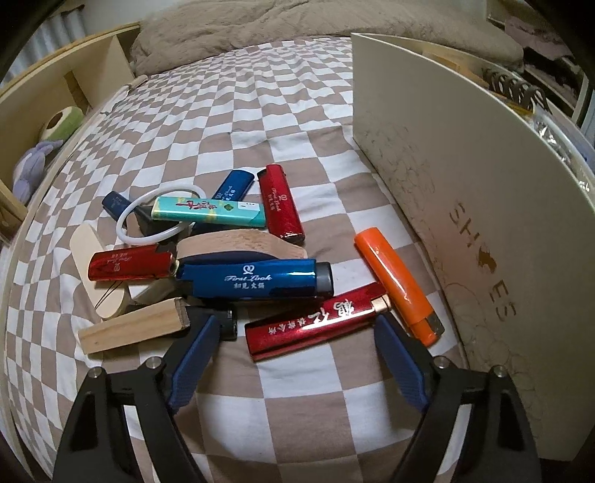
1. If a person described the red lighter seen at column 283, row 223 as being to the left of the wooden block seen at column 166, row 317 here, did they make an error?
yes
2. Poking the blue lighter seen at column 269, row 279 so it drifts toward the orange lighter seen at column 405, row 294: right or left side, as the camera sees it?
left
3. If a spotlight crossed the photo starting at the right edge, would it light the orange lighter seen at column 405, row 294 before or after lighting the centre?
before
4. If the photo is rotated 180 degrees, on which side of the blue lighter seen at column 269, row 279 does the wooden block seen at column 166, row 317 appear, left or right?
right
